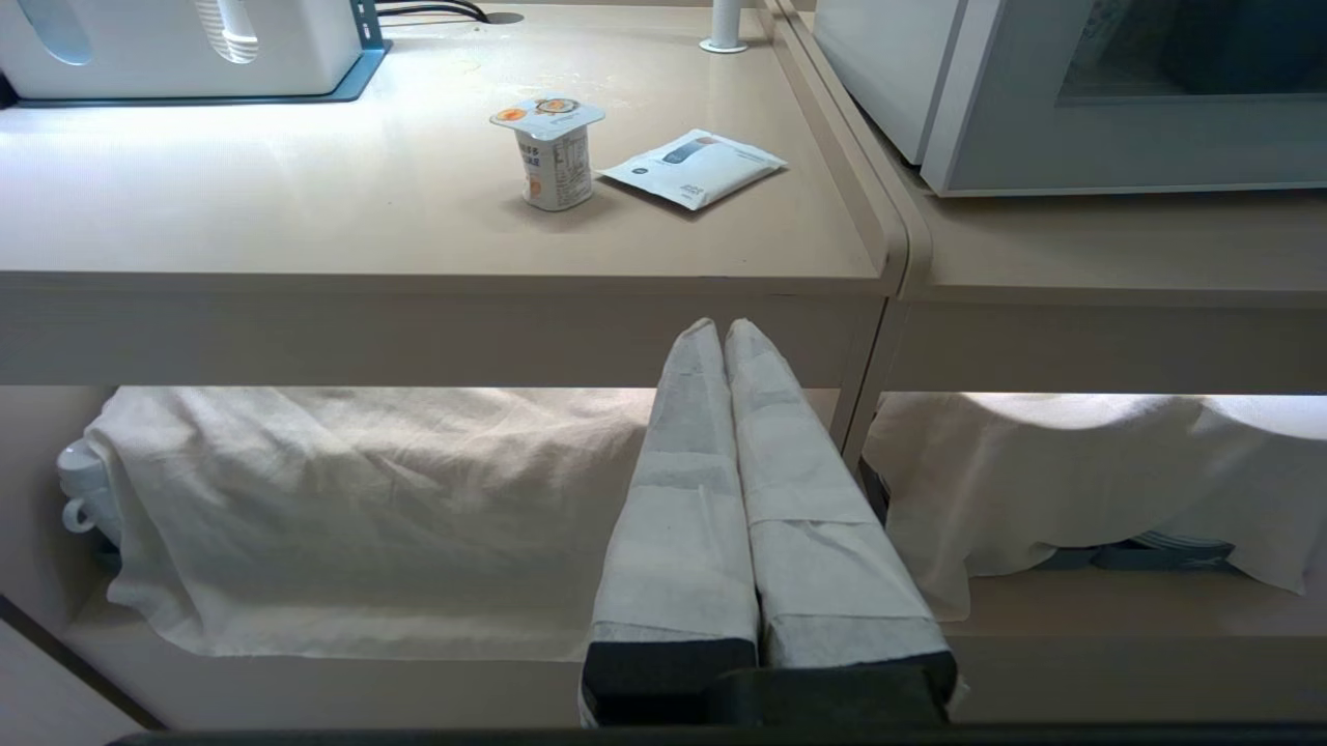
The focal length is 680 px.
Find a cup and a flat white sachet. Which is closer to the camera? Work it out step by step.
Cup: pixel (551, 155), depth ≈ 45.5 cm
Flat white sachet: pixel (693, 165), depth ≈ 53.2 cm
Depths: 45.5 < 53.2
Closer to the camera: cup
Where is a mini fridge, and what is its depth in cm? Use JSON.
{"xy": [1038, 93], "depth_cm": 44.8}
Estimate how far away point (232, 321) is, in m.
0.443
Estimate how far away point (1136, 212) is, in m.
0.507
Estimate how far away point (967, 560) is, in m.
0.797
